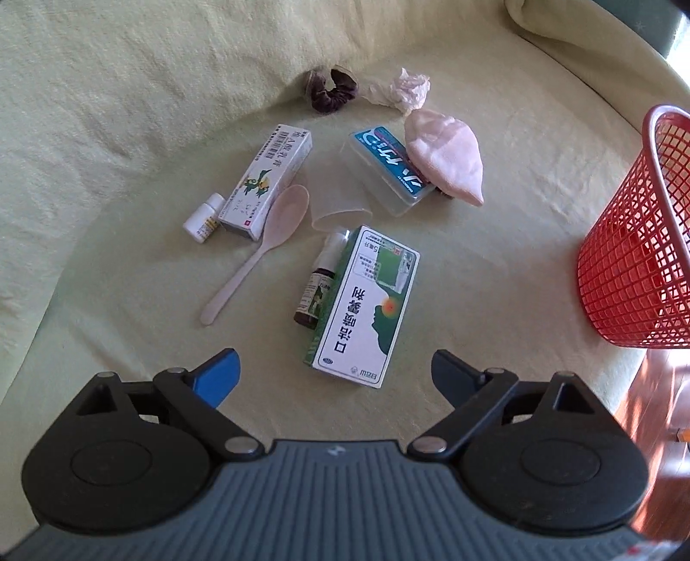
Of the dark scrunchie and the small brown spray bottle located at x=318, y=286, the one nearer the lens is the small brown spray bottle.
The overall length of the green-and-white medicine box works out to 11.3 centimeters.
The camera sees the small white bottle located at x=203, y=217 at a depth of 29.0 centimeters.
The pink cloth and the green-and-white medicine box differ in depth, and the closer of them is the green-and-white medicine box.
The white carton located at x=266, y=177 and the green-and-white medicine box located at x=365, y=304 are 15.9 centimeters apart.
Between the small white bottle located at x=203, y=217 and the pink spoon located at x=267, y=242, the distance is 6.9 centimeters.
To fit around the green-and-white medicine box, the fingers should spread 6.0 centimeters.
